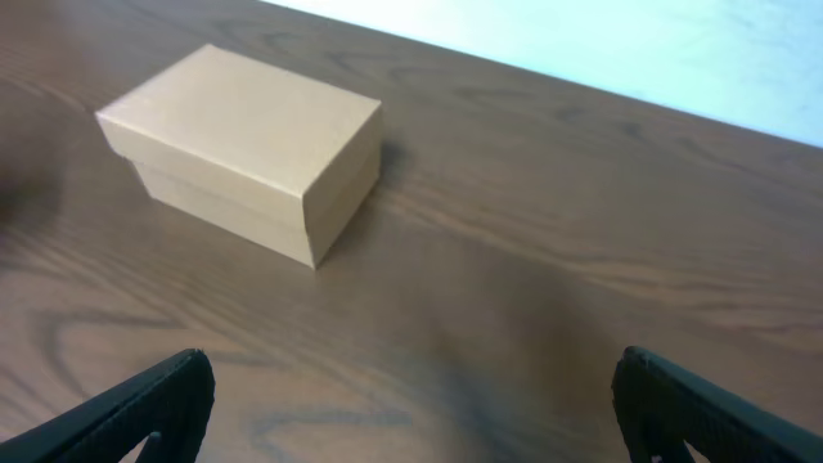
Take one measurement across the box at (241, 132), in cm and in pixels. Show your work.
Actual size ≈ 15.8 cm
Edge pixels: (205, 219), (270, 66)
Apparent size = √((270 - 205)² + (219 - 66)²) = 166 px
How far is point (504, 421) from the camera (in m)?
0.311
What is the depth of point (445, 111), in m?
0.546
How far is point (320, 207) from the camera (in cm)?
33.7
